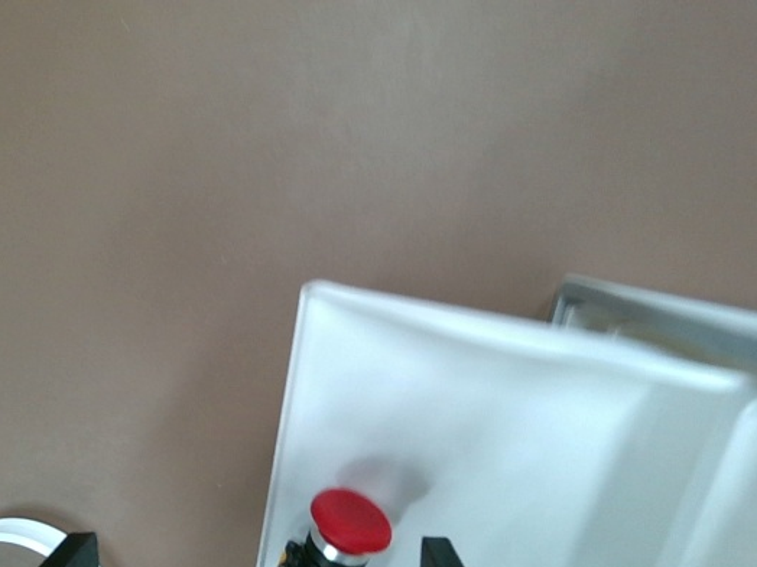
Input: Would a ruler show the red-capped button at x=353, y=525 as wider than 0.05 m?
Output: no
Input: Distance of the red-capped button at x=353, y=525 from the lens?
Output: around 234 mm
